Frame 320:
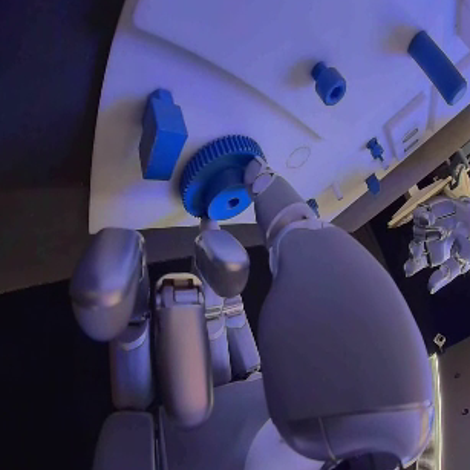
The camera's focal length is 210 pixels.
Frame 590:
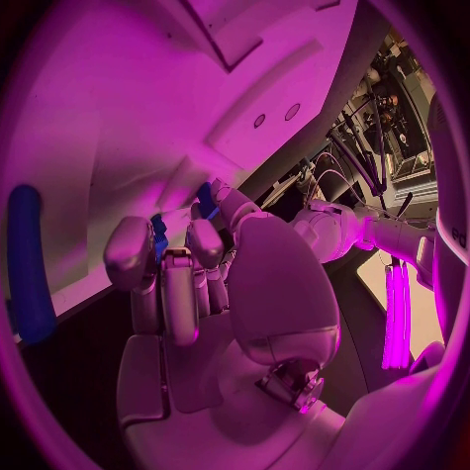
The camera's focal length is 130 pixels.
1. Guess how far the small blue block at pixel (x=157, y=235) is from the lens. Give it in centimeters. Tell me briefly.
Depth: 12.1cm.
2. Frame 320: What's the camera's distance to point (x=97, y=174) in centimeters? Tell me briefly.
Roughly 9.5cm.
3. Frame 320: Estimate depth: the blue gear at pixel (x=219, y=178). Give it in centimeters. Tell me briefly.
Around 12.7cm.
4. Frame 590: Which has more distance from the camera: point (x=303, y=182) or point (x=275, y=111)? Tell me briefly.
Point (x=303, y=182) is deeper.
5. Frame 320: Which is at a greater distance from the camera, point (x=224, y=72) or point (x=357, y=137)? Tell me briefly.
My answer is point (x=357, y=137).
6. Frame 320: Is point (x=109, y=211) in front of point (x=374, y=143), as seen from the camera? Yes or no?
Yes.
